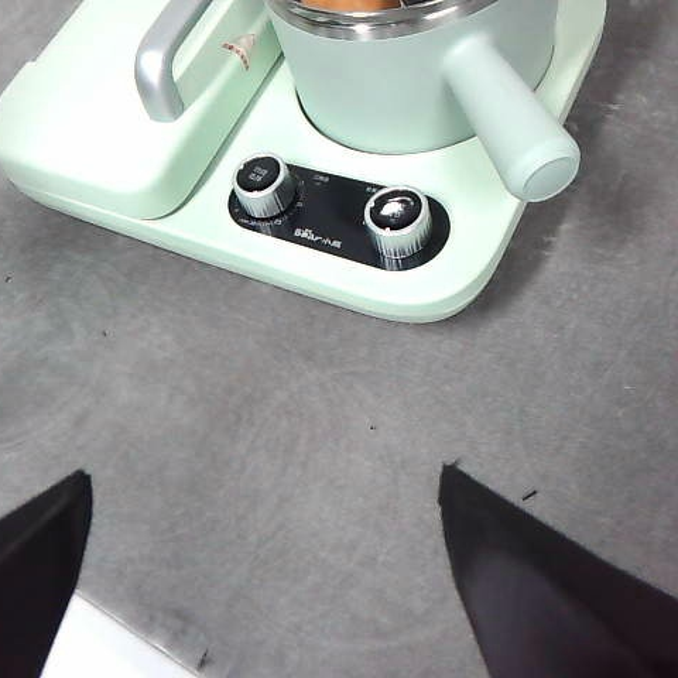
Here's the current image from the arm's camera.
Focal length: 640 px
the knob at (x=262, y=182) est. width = 0.032 meters
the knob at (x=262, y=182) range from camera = 0.359 meters
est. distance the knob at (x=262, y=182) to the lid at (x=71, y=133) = 0.137 meters
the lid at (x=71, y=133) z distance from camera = 0.407 meters
